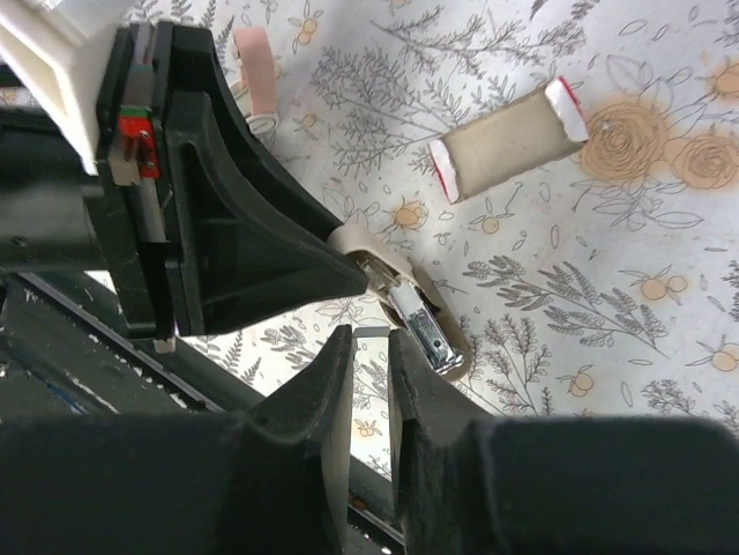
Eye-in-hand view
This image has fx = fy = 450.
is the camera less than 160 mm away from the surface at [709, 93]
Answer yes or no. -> No
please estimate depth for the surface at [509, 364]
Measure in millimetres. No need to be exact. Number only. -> 256
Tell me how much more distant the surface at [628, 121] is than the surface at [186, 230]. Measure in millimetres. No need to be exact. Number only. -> 87
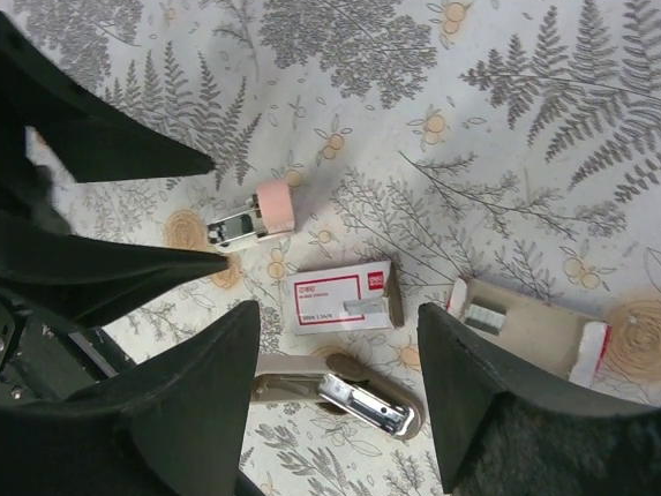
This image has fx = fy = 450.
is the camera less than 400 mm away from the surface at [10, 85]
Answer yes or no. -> Yes
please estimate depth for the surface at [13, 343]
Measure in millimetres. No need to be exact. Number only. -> 413
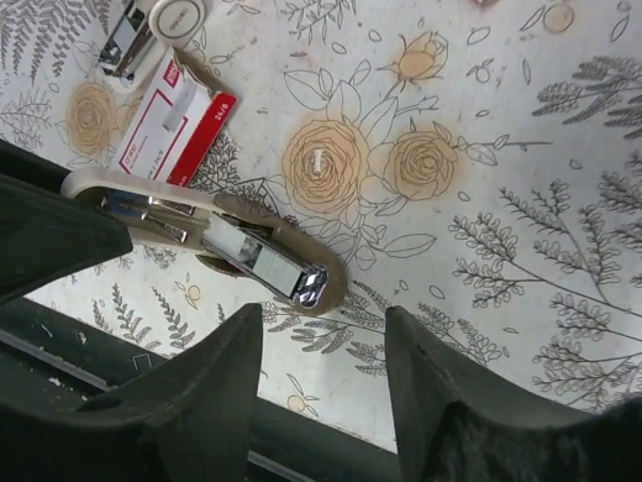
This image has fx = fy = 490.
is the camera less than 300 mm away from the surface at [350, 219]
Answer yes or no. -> Yes
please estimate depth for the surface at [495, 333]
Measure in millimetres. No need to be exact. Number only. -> 172
